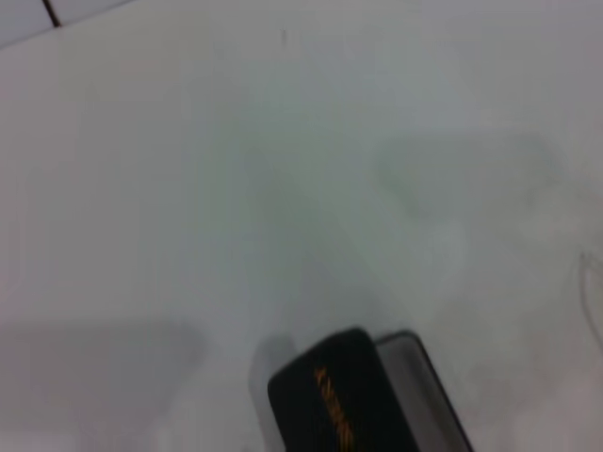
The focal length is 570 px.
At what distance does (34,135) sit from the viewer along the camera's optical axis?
0.338 m

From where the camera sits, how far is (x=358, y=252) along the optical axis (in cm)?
31.9

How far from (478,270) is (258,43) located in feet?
0.655

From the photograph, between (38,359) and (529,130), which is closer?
(38,359)

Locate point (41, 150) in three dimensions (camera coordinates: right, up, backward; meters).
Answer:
(-0.146, 0.045, -0.334)

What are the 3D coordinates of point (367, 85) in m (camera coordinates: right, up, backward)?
(0.046, 0.092, -0.367)

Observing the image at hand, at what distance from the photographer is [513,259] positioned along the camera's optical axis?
1.059ft

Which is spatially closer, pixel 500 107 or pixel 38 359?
pixel 38 359

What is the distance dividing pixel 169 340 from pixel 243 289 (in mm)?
46

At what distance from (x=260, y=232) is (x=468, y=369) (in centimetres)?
13.1

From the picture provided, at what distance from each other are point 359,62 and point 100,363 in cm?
24.0

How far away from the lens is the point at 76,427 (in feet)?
0.900

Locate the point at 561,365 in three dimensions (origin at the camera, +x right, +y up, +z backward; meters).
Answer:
(0.138, -0.071, -0.301)

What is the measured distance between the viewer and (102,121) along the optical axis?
1.130 feet

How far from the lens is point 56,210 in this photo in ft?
1.048

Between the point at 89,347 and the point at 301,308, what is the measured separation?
109 millimetres

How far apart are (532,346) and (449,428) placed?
65 mm

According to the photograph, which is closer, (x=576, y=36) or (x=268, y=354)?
(x=268, y=354)

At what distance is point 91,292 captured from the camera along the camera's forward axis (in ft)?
0.989

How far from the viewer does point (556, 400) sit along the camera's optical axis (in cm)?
29.3

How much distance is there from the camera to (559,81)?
1.244 ft
